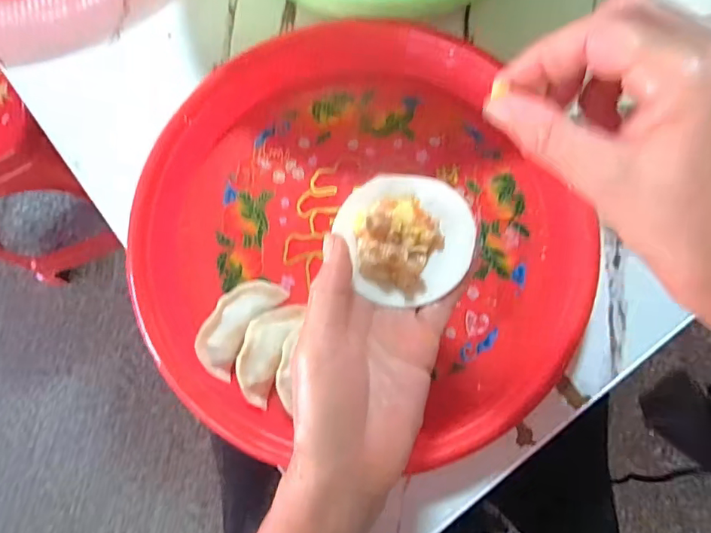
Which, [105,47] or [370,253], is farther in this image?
[105,47]

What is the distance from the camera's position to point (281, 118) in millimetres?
385

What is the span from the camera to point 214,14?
0.404 m

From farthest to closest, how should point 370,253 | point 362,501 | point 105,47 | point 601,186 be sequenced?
point 105,47
point 370,253
point 362,501
point 601,186

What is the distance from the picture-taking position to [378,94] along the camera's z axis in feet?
1.264

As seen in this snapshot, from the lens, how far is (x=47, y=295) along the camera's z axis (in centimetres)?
105.4

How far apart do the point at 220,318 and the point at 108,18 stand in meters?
0.273

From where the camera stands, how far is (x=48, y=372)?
1.022 m

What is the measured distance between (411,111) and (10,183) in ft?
2.128

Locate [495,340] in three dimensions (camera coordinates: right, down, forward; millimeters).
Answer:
(100, 53, 352)

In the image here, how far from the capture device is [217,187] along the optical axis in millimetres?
377

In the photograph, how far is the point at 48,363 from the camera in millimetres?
1028

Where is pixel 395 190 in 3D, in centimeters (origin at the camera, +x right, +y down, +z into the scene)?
(2.3, -4.3, 27.6)

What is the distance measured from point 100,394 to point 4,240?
38.2cm

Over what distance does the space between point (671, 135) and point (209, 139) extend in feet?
0.987

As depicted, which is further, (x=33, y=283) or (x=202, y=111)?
(x=33, y=283)

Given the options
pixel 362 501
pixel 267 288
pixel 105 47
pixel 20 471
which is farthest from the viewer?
pixel 20 471

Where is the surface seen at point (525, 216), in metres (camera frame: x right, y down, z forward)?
(0.126, -0.037, 0.367)

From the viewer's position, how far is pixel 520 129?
0.206m

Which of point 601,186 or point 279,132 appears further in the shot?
point 279,132

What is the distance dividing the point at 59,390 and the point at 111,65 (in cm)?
84.6

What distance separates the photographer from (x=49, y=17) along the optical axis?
0.410 metres

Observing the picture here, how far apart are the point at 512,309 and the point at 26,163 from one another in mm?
705
